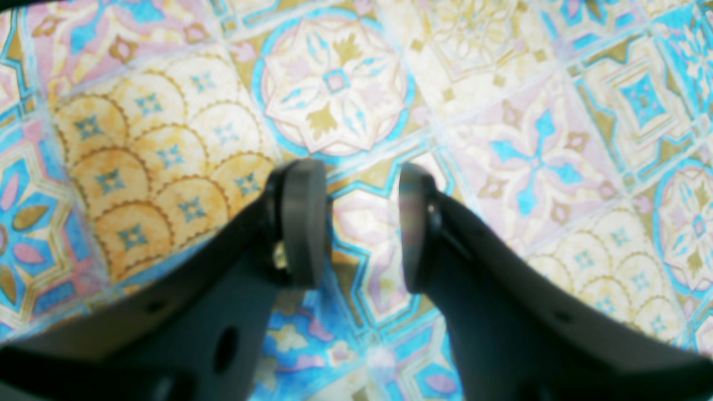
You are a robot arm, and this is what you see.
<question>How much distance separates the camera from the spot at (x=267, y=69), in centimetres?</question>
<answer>Approx. 15.5 centimetres</answer>
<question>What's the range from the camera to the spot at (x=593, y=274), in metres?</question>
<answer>Approx. 0.171 metres</answer>
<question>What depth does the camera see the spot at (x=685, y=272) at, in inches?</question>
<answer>Approx. 7.1 inches</answer>
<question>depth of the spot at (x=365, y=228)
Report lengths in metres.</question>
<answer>Approx. 0.155 metres</answer>
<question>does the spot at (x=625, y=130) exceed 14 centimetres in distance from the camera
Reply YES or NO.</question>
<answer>YES</answer>
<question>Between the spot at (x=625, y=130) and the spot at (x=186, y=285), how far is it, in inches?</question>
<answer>Approx. 9.5 inches</answer>
